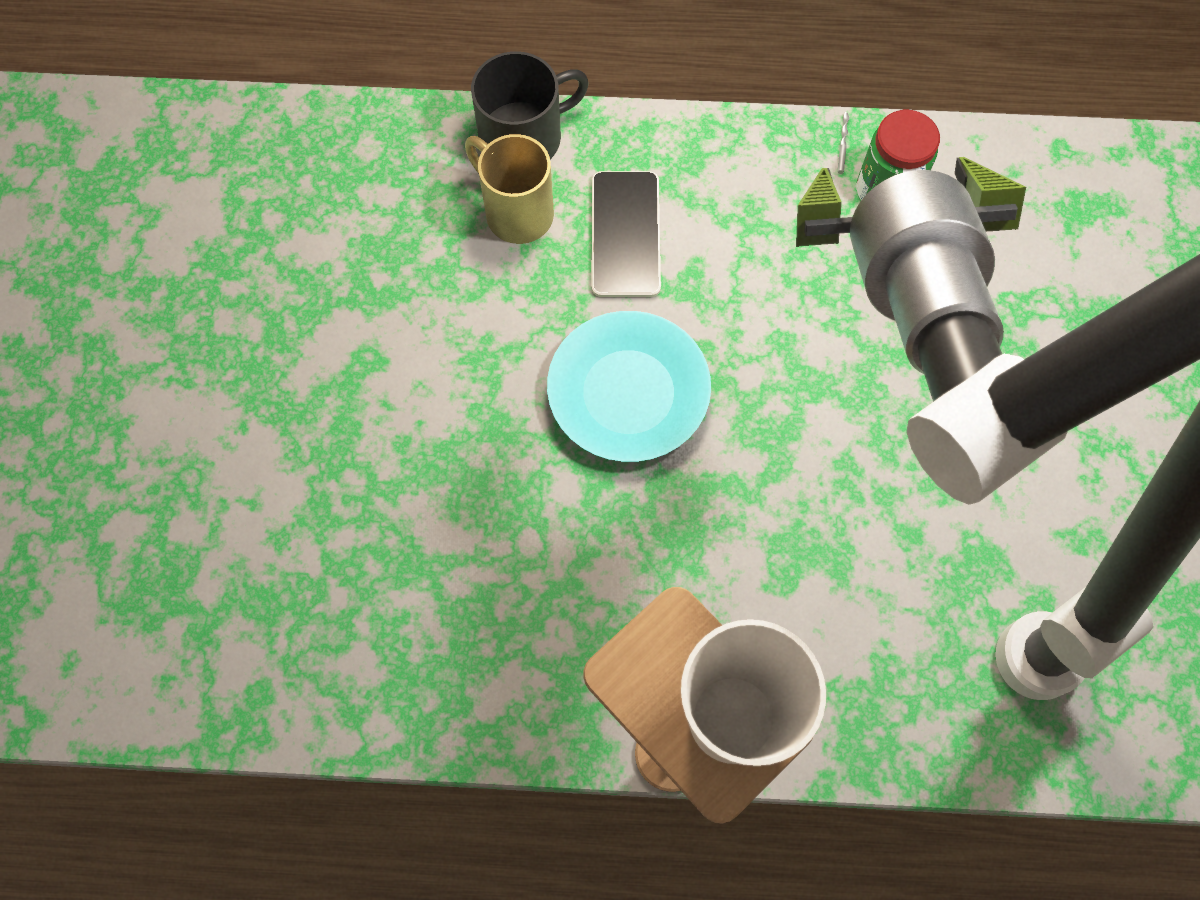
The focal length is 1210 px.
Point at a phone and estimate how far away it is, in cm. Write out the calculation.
Pixel: (625, 234)
Edges: (592, 234), (659, 234)
Size in pixels = 659 - 592 = 67 px
Physical size: about 6.8 cm
Depth = focal length * physical size / size in pixels = 1210 * 6.8 / 67 = 122.8 cm
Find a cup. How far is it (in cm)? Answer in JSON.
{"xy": [752, 693], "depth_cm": 76.6}
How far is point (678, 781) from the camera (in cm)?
75.1
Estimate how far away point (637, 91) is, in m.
2.076
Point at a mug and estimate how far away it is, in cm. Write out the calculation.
Pixel: (514, 174)
Edges: (502, 136), (533, 240)
Size in pixels = sqrt((533 - 502)^2 + (240 - 136)^2) = 109 px
Physical size: about 10.6 cm
Depth = focal length * physical size / size in pixels = 1210 * 10.6 / 109 = 117.7 cm
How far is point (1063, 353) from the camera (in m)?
0.595
